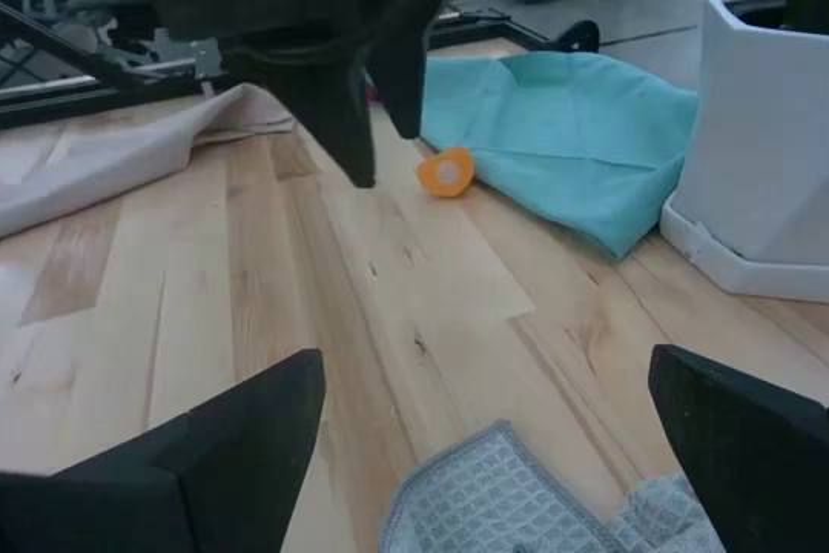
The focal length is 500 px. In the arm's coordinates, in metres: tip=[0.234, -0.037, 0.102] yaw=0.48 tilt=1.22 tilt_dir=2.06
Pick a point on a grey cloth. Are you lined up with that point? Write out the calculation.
Grey cloth: at (481, 501)
Going straight down, the gripper lands: below the picture
Offset right in the picture ≈ 0.001 m
Offset up in the picture ≈ 0.022 m
Picture right, in the arm's axes = (cos(yaw), sin(yaw)) = (cos(0.48), sin(0.48)) = (0.887, 0.462)
Picture up, in the arm's axes = (-sin(yaw), cos(yaw)) = (-0.462, 0.887)
Move = offset right · picture right + offset up · picture up = 0.001 · (0.887, 0.462) + 0.022 · (-0.462, 0.887) = (-0.009, 0.020) m
Target = tip + move = (0.234, -0.037) + (-0.009, 0.020) = (0.225, -0.017) m
Length of the move = √((-0.009)² + 0.020²) = 0.022 m
Lined up (within 0.02 m)? 0.022 ≥ 0.02, so no
